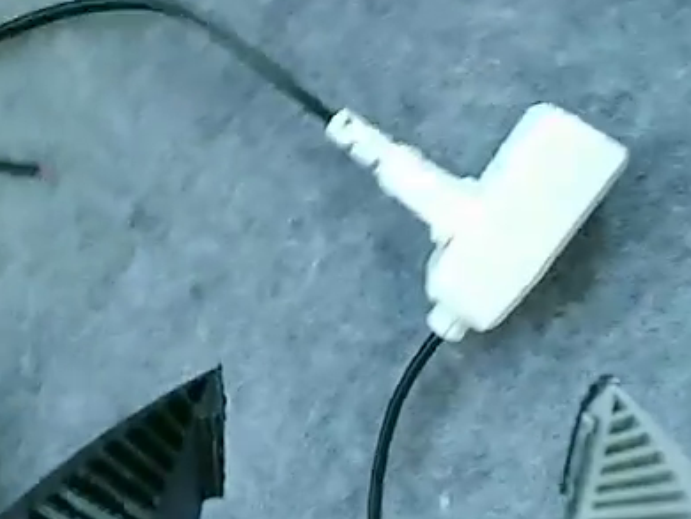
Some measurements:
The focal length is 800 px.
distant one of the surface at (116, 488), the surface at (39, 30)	surface at (39, 30)
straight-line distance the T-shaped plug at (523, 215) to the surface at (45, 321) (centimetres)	13.7
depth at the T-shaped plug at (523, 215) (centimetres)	18.3
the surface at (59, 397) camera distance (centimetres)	22.8
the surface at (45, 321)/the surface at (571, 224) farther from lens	surface at (45, 321)
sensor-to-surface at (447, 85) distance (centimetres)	20.6
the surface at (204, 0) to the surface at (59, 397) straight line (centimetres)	12.0
